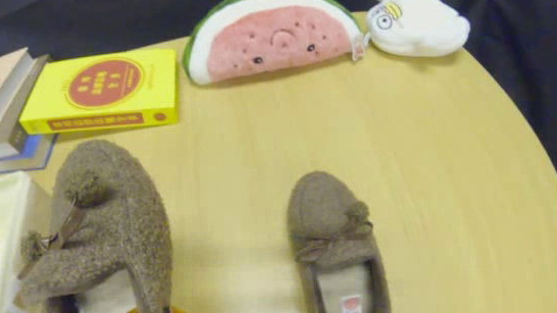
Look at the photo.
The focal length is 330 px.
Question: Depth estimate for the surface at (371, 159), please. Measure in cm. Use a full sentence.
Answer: The surface at (371, 159) has a depth from the camera of 42.5 cm.

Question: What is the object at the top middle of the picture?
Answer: It is a soft toy shaped like a slice of watermelon with a face.

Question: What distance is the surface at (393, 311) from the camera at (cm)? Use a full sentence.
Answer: The surface at (393, 311) is at a depth of 29.5 cm.

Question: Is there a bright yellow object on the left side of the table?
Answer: Yes, there is a bright yellow object with a red emblem on the left.

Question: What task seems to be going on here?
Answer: It looks like a pair of brown shoes is being handled or arranged on a table.

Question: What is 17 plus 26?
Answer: 17 plus 26 is 43.

